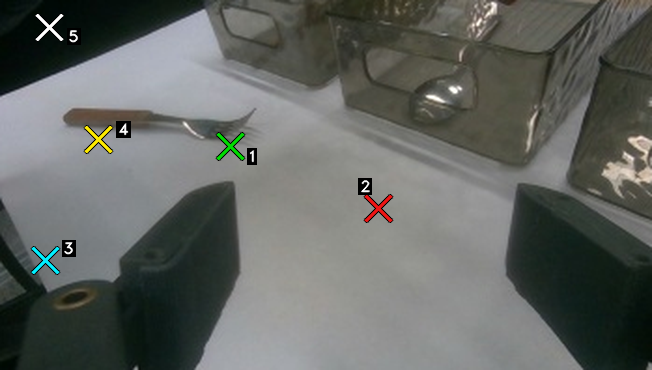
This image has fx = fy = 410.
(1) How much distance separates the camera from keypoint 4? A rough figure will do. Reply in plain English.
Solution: The camera sees keypoint 4 at a depth of 0.36 m.
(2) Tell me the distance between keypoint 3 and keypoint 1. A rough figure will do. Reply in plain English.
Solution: distance from keypoint 3 to keypoint 1 is roughly 0.14 m
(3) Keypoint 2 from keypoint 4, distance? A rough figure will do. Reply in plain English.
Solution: In the real scene, keypoint 2 and keypoint 4 are separated by 0.26 m, point to point.
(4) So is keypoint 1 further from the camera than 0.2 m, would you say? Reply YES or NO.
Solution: YES
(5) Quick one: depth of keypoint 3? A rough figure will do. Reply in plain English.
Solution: Along the camera's viewing axis, keypoint 3 is 0.26 m out.
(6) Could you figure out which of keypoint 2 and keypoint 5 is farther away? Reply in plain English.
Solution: Looking at keypoint 2 and keypoint 5, the one further back is keypoint 5.
